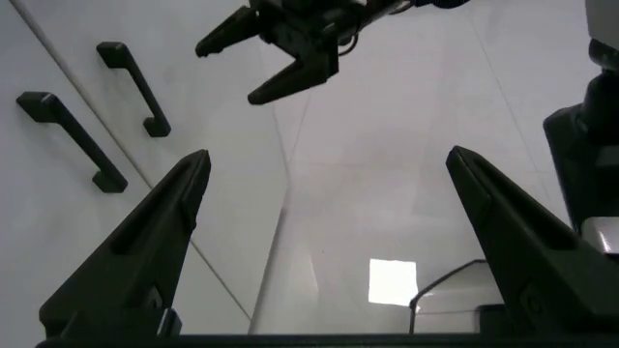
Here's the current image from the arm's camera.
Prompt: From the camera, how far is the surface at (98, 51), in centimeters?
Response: ~29.6 centimeters

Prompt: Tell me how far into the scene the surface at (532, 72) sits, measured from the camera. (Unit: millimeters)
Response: ~1180 millimeters

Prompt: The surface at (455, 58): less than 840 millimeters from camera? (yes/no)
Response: No

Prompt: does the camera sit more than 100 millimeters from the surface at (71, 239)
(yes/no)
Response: Yes

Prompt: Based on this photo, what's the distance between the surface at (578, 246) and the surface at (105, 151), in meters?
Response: ~0.352 meters

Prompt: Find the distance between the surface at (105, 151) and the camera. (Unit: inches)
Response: ~12.1 inches

